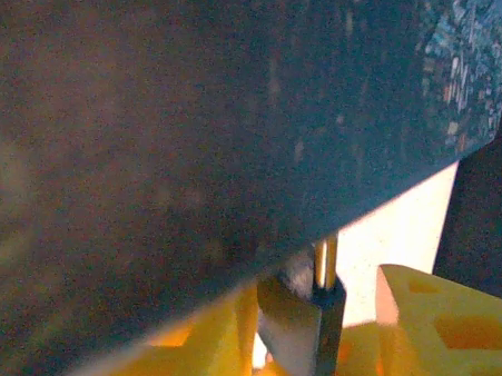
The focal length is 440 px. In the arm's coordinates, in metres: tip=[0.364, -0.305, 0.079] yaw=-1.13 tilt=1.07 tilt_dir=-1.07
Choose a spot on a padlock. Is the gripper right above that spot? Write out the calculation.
Padlock: at (303, 333)
Going straight down, the gripper lands at: (317, 285)
Gap right in the image ≈ -0.009 m
Gap up in the image ≈ -0.003 m
Image right, in the arm's axes = (cos(yaw), sin(yaw)) = (cos(-1.13), sin(-1.13)) = (0.427, -0.904)
Image up, in the arm's axes = (-sin(yaw), cos(yaw)) = (0.904, 0.427)
Move = gap right × image right + gap up × image up = -0.009 × (0.427, -0.904) + (-0.003) × (0.904, 0.427) = (-0.007, 0.007) m
Goal = tip + move = (0.364, -0.305) + (-0.007, 0.007) = (0.357, -0.298) m
Length of the move = √((-0.007)² + 0.007²) = 0.010 m
Lined up (within 0.02 m)? 0.010 < 0.02, so yes
